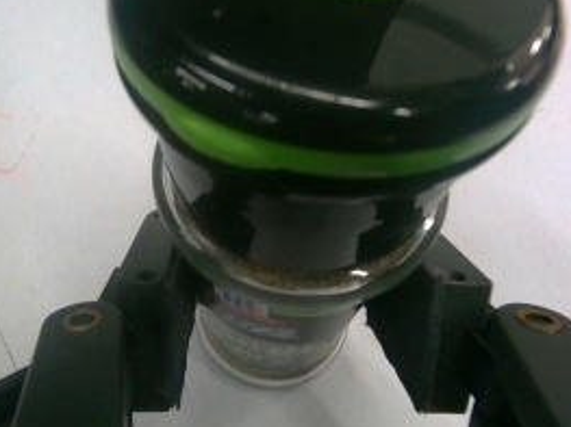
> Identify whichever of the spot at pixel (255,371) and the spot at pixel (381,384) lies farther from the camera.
The spot at pixel (381,384)
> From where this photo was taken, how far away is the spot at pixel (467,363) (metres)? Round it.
0.07 meters
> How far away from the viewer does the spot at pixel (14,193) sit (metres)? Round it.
0.15 meters
